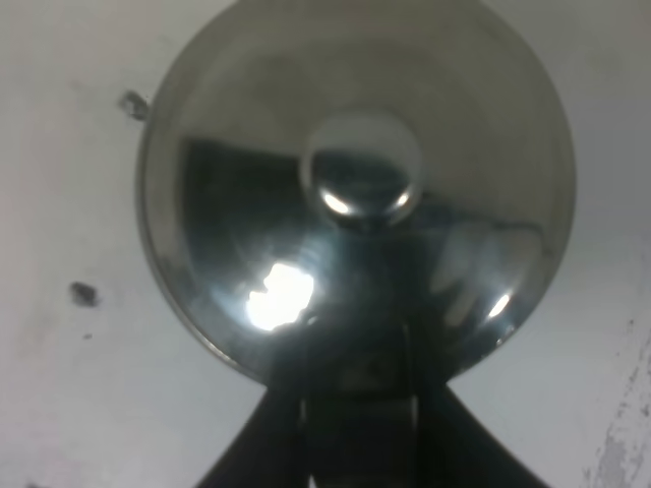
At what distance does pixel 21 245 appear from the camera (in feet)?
0.75

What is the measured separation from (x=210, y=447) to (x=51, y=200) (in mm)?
106

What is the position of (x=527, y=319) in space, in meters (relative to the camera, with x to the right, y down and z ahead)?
(0.069, 0.026, 0.216)

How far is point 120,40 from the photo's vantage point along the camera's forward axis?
0.23m

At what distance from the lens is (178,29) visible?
0.756 ft

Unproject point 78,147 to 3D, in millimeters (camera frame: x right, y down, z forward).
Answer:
(-91, -36, 229)

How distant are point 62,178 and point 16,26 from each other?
0.06m

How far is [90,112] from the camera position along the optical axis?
0.23 metres

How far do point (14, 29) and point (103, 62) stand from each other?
3.6 centimetres

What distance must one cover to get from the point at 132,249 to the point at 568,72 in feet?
0.56

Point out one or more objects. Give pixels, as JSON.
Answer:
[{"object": "teapot", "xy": [357, 173]}]

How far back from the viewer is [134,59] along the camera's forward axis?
0.23 m

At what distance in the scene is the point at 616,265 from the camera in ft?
0.72

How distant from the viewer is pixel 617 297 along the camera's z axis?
21.9 cm

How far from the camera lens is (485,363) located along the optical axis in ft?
0.72
